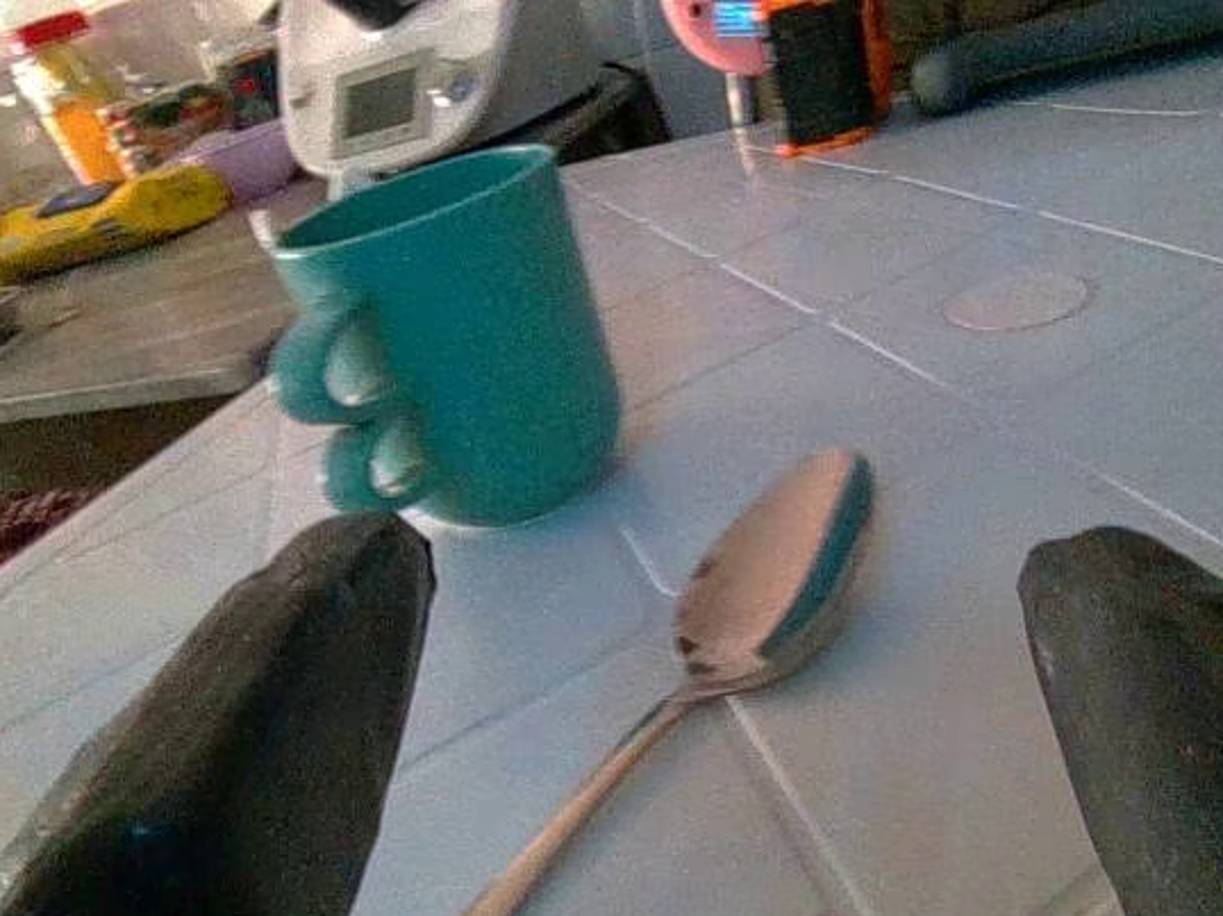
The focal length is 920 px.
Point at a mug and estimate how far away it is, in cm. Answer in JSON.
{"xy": [442, 339], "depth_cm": 22.6}
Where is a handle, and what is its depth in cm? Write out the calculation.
Pixel: (330, 335)
Edge pixels: (331, 303), (331, 421)
Apparent size = 421 - 303 = 118 px
Real size ≈ 2.8 cm
Depth = focal length · real size / apparent size = 920 · 2.8 / 118 = 21.8 cm
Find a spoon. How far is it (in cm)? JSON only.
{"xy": [760, 601], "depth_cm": 19.2}
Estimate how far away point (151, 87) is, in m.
1.146
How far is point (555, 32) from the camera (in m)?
0.854
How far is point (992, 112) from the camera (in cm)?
50.7
